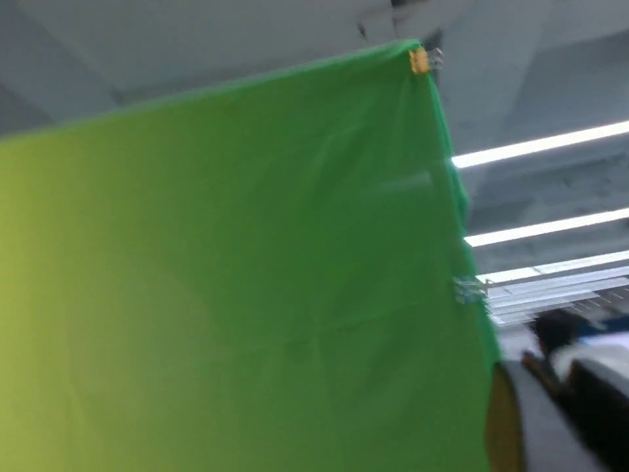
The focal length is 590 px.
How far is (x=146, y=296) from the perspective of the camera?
2.651ft

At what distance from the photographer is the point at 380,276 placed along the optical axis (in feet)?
2.529

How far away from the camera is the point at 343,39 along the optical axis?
299.8cm

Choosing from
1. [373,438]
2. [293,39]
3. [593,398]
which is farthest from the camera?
[293,39]

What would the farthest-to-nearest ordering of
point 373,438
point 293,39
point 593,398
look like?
point 293,39 > point 373,438 > point 593,398

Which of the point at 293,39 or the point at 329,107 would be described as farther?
the point at 293,39

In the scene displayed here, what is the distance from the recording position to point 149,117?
84.8 centimetres

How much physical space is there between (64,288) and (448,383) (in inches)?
20.86

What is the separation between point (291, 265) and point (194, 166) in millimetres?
196

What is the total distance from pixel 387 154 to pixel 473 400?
332 mm

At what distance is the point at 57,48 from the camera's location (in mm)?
3101

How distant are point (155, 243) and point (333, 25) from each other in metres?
2.332

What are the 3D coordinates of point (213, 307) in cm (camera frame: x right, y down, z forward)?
(-13.4, 9.6, 79.2)

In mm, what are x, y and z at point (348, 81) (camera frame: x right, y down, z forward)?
(46, -210, 811)

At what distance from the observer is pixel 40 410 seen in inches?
31.39

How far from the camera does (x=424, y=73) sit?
794 mm

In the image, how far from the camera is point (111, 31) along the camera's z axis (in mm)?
2940

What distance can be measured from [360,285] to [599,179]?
455.3cm

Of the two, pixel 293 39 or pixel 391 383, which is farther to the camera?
pixel 293 39

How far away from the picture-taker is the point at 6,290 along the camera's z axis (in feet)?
2.748

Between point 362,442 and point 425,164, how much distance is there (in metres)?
0.363

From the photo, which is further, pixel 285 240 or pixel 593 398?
pixel 285 240

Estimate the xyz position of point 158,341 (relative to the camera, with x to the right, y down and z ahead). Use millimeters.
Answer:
(-208, 141, 794)
